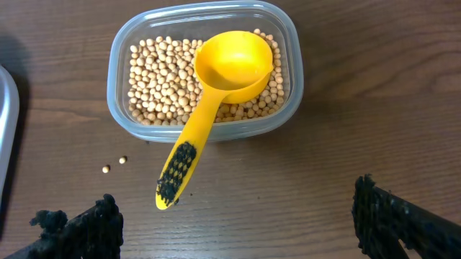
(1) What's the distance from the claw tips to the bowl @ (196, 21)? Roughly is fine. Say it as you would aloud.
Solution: one hundred seventy-nine millimetres
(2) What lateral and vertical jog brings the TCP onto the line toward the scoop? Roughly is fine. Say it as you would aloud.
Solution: right: three millimetres, up: thirty-four millimetres
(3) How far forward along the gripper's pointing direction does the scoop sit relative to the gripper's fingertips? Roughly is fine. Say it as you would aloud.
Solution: one hundred forty-eight millimetres
